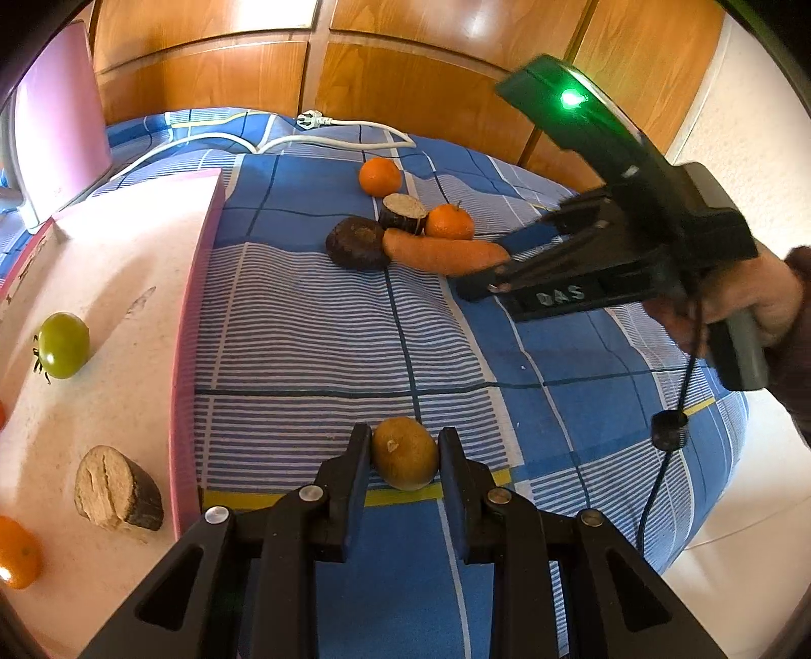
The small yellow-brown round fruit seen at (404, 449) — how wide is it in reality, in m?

Something like 0.023 m.

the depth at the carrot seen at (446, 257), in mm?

Roughly 183 mm.

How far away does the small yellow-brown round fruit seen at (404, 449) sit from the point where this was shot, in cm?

10.6 cm.

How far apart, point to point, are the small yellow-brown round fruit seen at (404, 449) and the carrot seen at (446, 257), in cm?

My estimate is 12.3 cm.

